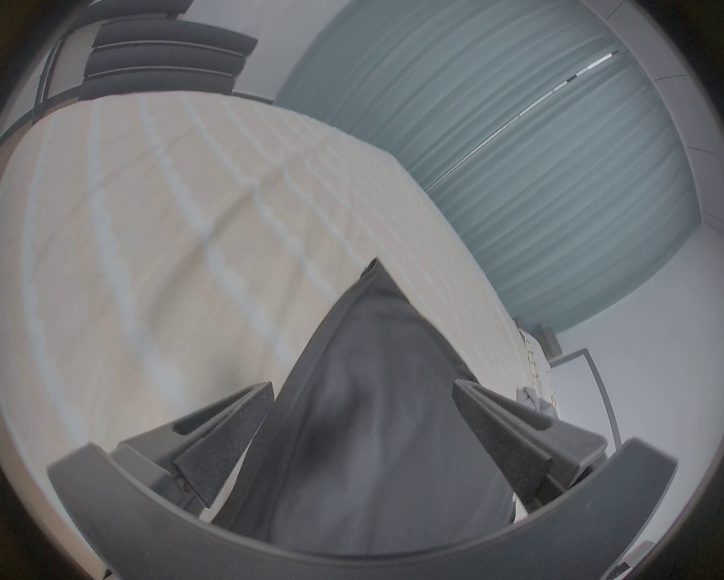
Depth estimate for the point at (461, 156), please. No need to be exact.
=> 107 centimeters
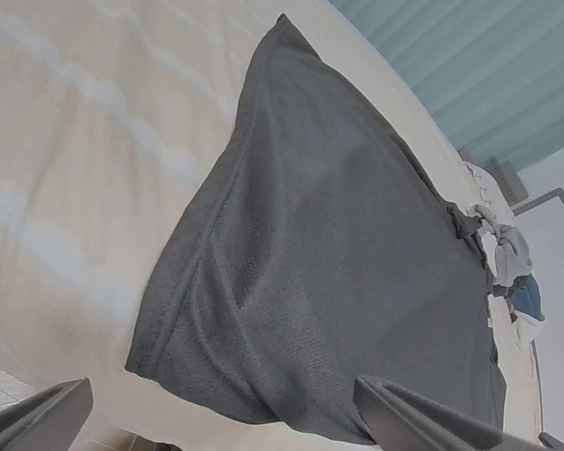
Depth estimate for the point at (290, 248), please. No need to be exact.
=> 16 centimeters
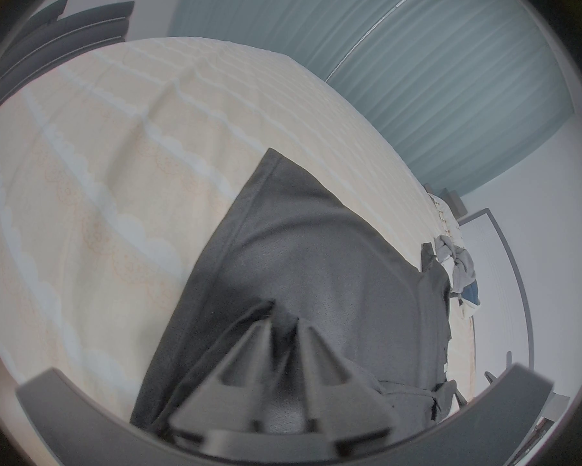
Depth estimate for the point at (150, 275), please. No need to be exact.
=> 8 centimeters
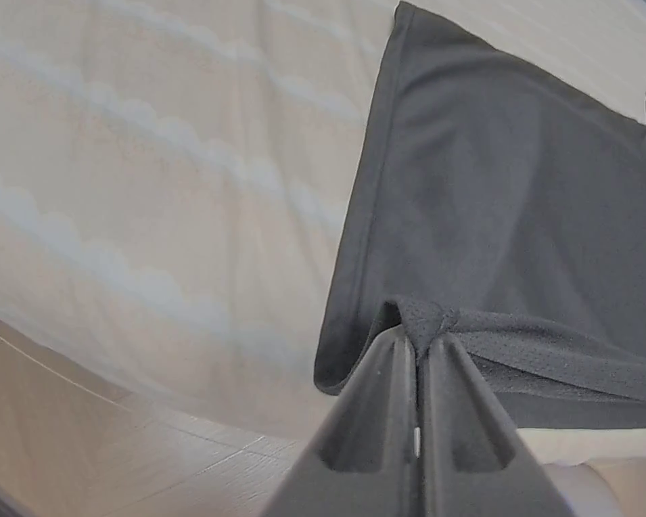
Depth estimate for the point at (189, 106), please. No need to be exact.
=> 19 centimeters
